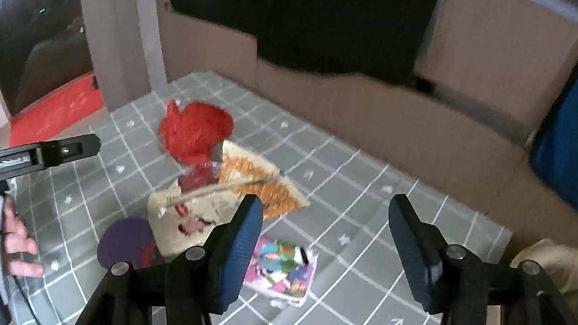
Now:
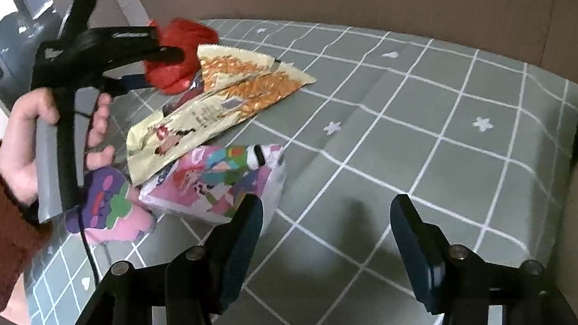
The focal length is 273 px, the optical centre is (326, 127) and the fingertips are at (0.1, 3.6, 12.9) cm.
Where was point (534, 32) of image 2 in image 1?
[490, 194]
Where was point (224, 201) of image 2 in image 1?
[282, 284]
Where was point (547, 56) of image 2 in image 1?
[493, 210]
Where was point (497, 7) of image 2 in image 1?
[470, 173]
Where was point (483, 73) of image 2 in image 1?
[446, 216]
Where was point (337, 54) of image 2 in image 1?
[348, 177]
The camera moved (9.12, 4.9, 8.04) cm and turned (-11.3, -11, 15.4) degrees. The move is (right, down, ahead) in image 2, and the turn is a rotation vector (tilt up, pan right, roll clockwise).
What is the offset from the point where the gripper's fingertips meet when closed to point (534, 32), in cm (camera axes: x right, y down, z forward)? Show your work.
Match in image 1: (490, 194)
Lens distortion: too large to triangulate
Estimated depth: about 17.6 cm
Right of the camera: about 18.3 cm
Down from the camera: about -8.4 cm
Offset = (right, down, depth) - fingertips = (18.3, -8.4, 17.6) - (0.1, 3.6, 12.9) = (18.2, -12.0, 4.7) cm
Between the fingers? no
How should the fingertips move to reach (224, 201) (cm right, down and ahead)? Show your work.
Match in image 1: (282, 284)
Lens distortion: large, but it has little effect on this depth
Corrected for the turn = (282, 284) rotated by (11.3, 11, -15.4) degrees = (369, 218)
Disparity in x = 369 - 224 = 145 px
Pixels from centre = 369 - 326 = 43 px
Depth = (focal length * move right - pixels from centre * move ahead) / disparity = (273 * 9.12 - 43 * 8.04) / 145 = (2489.76 - 345.72) / 145 = 2144.04 / 145 = 14.8 cm
Right of the camera: about -6.0 cm
Down from the camera: about 4.3 cm
Offset = (right, down, depth) - fingertips = (-6.0, 4.3, 14.8) - (0.1, 3.6, 12.9) = (-6.1, 0.7, 1.9) cm
Between the fingers? no
